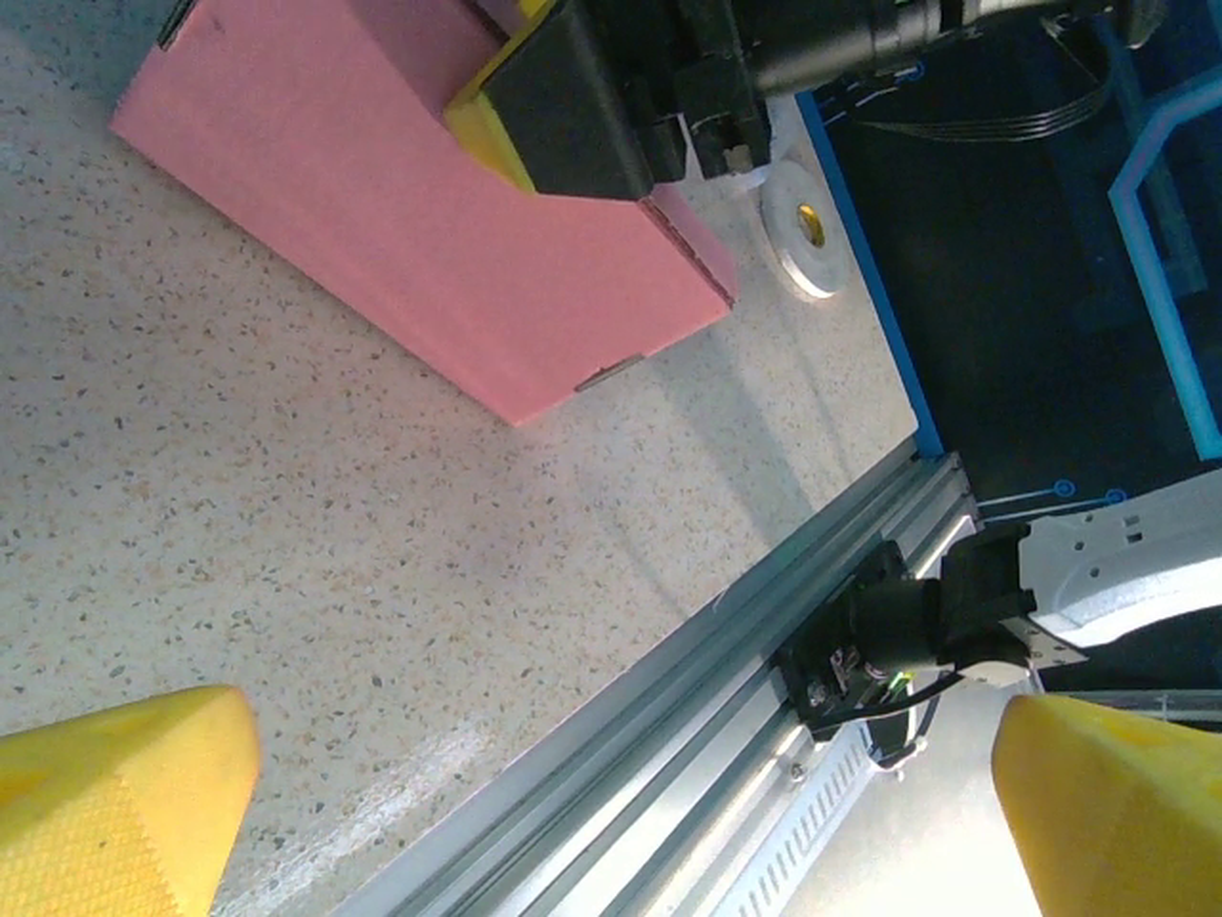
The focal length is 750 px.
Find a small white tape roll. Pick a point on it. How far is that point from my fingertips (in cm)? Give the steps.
Where the fingertips would meet: at (621, 730), depth ≈ 9.3 cm
Small white tape roll: at (804, 224), depth ≈ 65.6 cm
Ahead = object depth − fingertip depth = 65.6 − 9.3 = 56.3 cm
Right of the fingertips ≈ 17.0 cm
Down from the fingertips ≈ -24.0 cm
Distance = √(ahead² + right² + down²) = √(56.3² + 17.0² + (-24.0)²) = 63.5 cm
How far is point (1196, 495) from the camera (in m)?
0.368
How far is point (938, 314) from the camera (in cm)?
75.3
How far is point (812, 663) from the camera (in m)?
0.488
